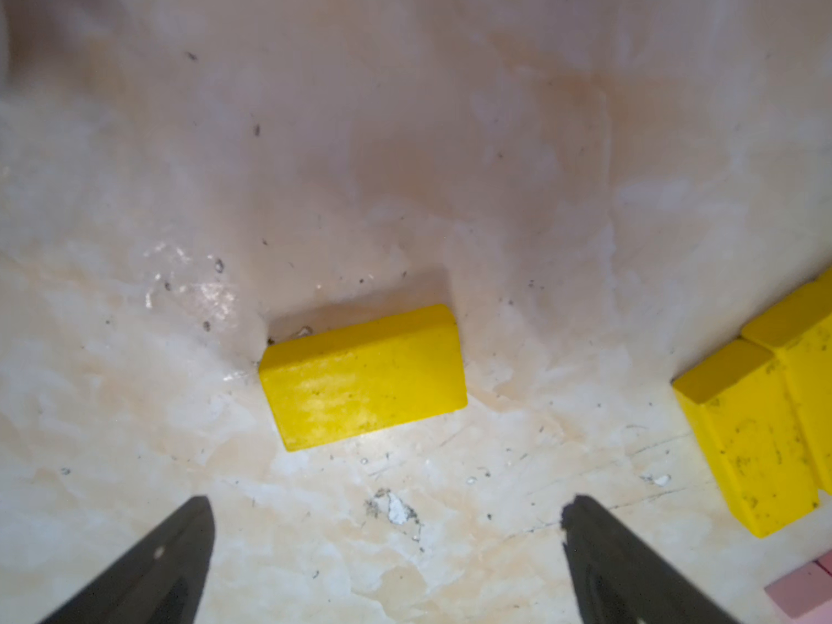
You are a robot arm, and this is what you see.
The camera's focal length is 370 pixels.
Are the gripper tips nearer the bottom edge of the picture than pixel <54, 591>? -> no
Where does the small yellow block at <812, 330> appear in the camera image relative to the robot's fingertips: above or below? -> above
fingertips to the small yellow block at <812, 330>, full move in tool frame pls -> right by 15 centimeters, then up by 2 centimeters, then forward by 5 centimeters
